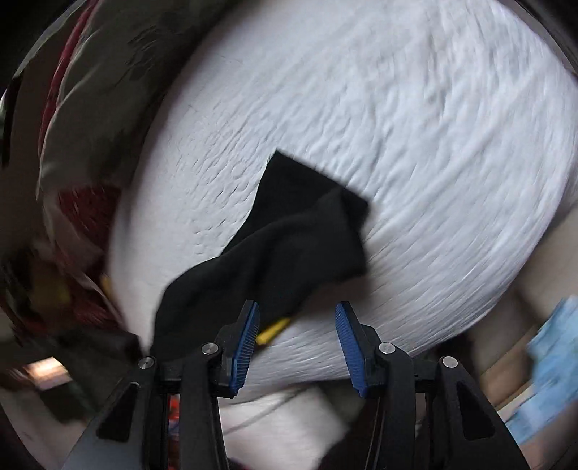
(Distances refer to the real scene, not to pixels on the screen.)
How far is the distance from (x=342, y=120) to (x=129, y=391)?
0.23 metres

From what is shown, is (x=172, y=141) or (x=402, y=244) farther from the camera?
(x=172, y=141)

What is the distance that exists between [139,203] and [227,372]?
1.553ft

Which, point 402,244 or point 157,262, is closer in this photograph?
point 402,244

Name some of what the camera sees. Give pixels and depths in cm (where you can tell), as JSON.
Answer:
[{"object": "yellow tag", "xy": [272, 331], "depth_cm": 24.1}, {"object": "pants", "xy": [289, 235], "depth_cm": 20.8}, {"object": "dark patterned blanket", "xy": [90, 119]}]

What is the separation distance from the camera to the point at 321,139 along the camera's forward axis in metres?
0.19

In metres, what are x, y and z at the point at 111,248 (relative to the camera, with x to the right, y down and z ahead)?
(-0.633, 0.006, 0.574)

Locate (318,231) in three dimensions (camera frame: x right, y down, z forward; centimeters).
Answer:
(2.0, -1.4, 19.3)

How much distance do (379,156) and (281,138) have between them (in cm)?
10.4

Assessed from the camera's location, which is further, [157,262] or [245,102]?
[157,262]

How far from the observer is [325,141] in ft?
0.62

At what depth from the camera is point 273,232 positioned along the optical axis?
21.0 centimetres

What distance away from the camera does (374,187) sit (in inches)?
6.83

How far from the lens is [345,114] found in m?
0.17

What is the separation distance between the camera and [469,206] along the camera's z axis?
0.14m

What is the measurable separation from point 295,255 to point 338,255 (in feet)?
0.14

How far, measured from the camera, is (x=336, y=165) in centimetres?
18.6

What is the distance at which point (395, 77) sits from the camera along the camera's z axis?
5.47 inches
